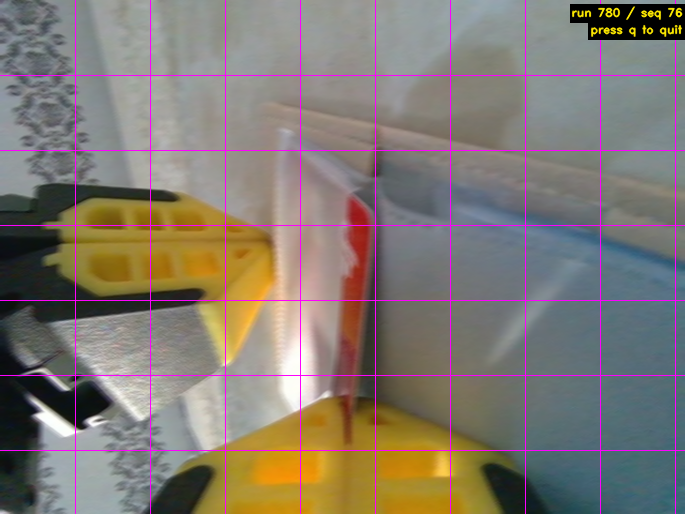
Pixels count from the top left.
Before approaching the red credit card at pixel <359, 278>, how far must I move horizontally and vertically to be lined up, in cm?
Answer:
0.3cm right / 3.0cm up
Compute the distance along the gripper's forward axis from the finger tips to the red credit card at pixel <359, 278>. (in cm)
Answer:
around 1.0cm
